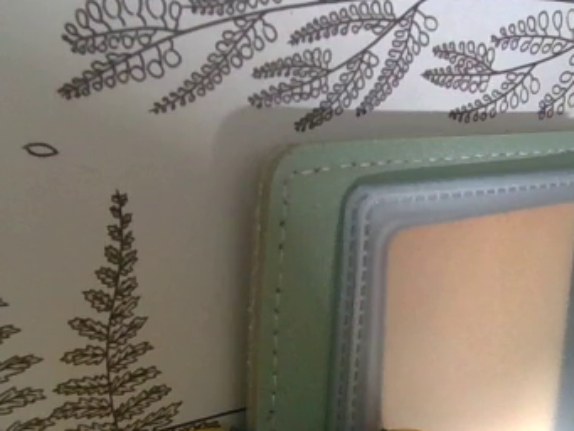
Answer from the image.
Q1. depth from camera for the tan card at (478, 319)
Answer in meters.
A1. 0.102

Q2. Range to the spot at (441, 285) in meters?
A2. 0.096

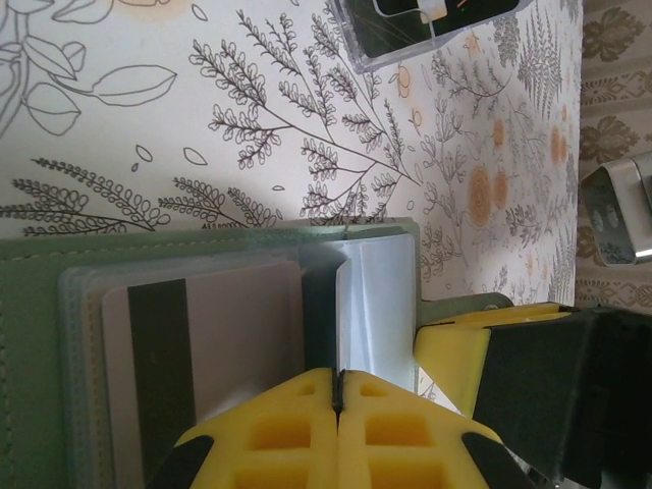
Q3. depth from camera for the beige card at (239, 346)
Answer in meters.
A3. 0.100

Q4. Range to the spot at (200, 73) in meters?
A4. 0.102

